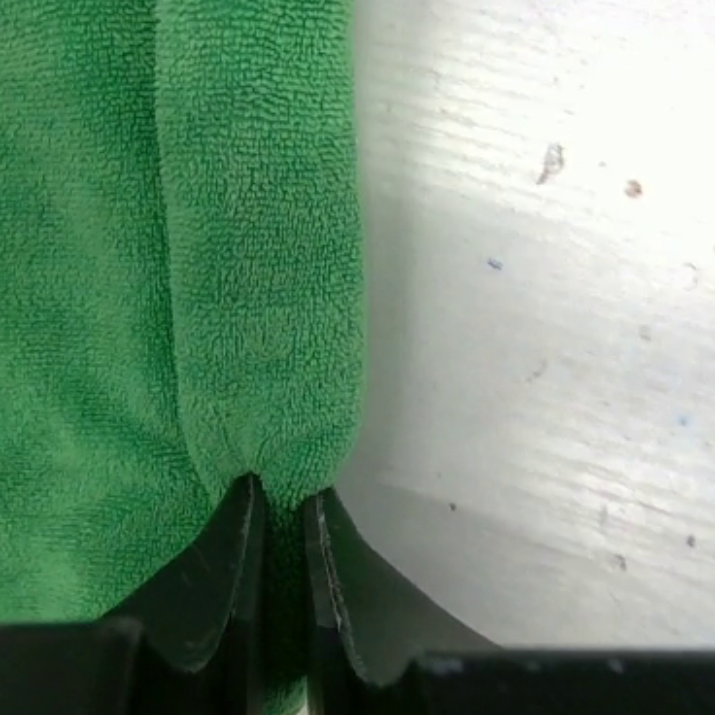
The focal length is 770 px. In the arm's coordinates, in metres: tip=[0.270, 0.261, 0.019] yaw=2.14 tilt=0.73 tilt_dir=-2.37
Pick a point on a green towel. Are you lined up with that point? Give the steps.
Green towel: at (12, 272)
Going straight down, the gripper lands at: (286, 498)
Error right in the image ≈ -0.053 m
Error up in the image ≈ 0.043 m
Image right, in the arm's axes = (cos(yaw), sin(yaw)) = (cos(2.14), sin(2.14)) = (-0.539, 0.842)
Image up, in the arm's axes = (-sin(yaw), cos(yaw)) = (-0.842, -0.539)
Move = error right × image right + error up × image up = -0.053 × (-0.539, 0.842) + 0.043 × (-0.842, -0.539) = (-0.008, -0.068) m
New position = tip + move = (0.270, 0.261) + (-0.008, -0.068) = (0.262, 0.193) m
Length of the move = √((-0.008)² + (-0.068)²) = 0.068 m
Lined up (within 0.02 m)? 0.068 ≥ 0.02, so no
